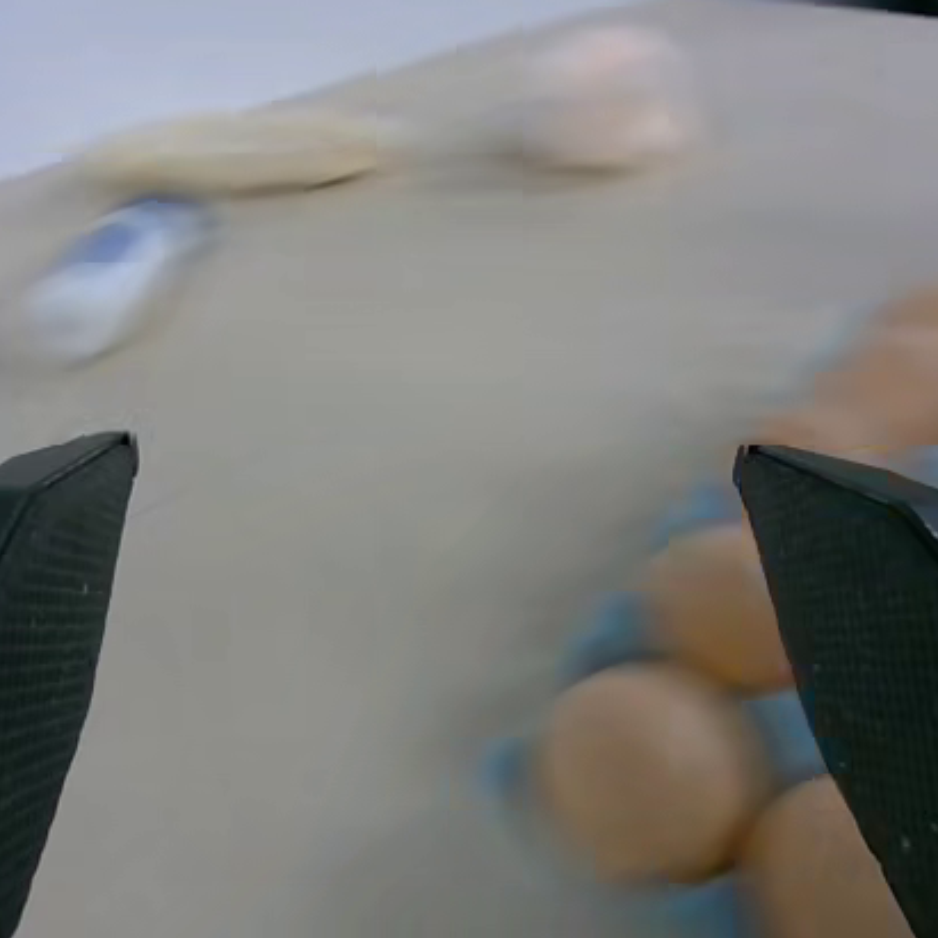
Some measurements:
(1) With the gripper opened to 3 in, will the egg seen at [653, 763] fit between the fingers?
Solution: yes
(2) How far from the camera would you say the egg seen at [653, 763] is?
Solution: 6 in
